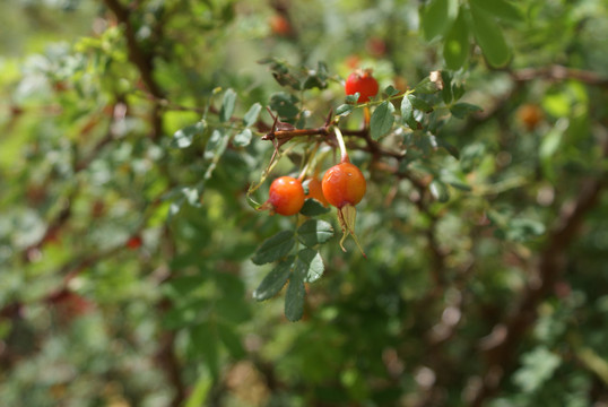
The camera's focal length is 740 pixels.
the ripe rose hip near 344,184 width (mm): 12
straight-line distance the ripe rose hip near 344,184 to the green leaf near 489,37 (mm): 65
depth reading for the ripe rose hip near 344,184 (mm): 193
